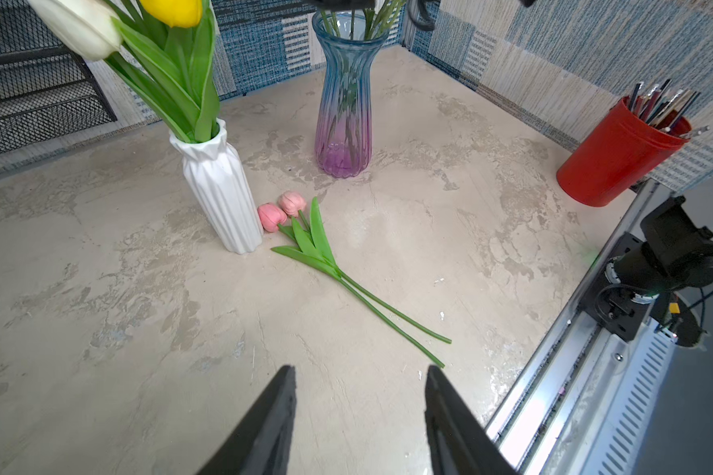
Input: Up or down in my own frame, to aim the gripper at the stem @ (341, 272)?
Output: down
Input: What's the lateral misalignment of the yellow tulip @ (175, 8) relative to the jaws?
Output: 101 mm left
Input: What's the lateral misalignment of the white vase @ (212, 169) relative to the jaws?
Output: 153 mm left
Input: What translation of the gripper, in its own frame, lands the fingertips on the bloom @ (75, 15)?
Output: 156 mm left, 118 mm up, 117 mm forward
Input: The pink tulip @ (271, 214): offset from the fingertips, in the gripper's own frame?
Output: 133 mm left, 77 mm down, 300 mm forward
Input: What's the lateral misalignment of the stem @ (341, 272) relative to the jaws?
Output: 31 mm left
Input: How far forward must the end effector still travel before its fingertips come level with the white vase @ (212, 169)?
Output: 209 mm
